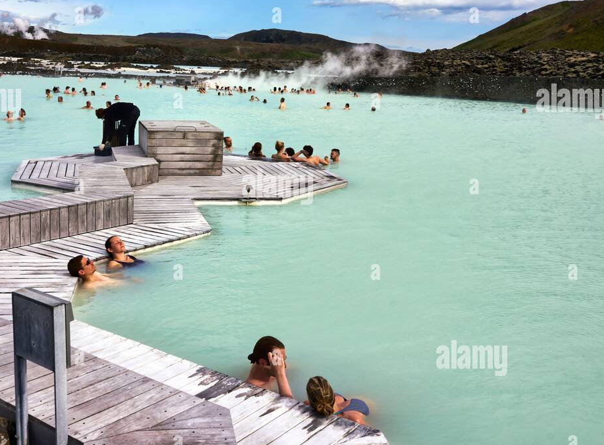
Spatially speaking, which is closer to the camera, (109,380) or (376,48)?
(109,380)

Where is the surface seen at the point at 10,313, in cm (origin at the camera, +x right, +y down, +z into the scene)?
(-253, 79, 580)

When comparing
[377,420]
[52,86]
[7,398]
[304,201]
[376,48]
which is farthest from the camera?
[376,48]

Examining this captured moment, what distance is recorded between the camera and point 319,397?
4042 mm

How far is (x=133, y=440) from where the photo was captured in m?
3.28

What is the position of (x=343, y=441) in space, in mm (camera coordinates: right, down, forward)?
(232, 1220, 3790)

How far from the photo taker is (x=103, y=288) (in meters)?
7.07

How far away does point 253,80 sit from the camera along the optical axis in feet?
179

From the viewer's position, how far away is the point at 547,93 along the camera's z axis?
36259 millimetres

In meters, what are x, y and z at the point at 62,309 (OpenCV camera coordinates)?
(-1.03, 0.37, 2.86)

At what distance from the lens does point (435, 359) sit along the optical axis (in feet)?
20.5

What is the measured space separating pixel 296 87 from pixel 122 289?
43.4m

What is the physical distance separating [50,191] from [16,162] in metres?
4.46

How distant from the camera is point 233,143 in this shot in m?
20.7

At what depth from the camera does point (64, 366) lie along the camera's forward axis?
2.93 meters

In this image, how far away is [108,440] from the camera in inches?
128

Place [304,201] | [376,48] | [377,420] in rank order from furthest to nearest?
[376,48], [304,201], [377,420]

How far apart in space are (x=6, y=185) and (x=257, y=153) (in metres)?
5.48

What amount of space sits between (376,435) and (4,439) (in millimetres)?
2045

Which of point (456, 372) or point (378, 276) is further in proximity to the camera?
point (378, 276)

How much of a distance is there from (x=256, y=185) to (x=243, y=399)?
7.98 metres

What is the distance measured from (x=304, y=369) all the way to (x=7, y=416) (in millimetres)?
2737

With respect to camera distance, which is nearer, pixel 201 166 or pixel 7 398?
pixel 7 398
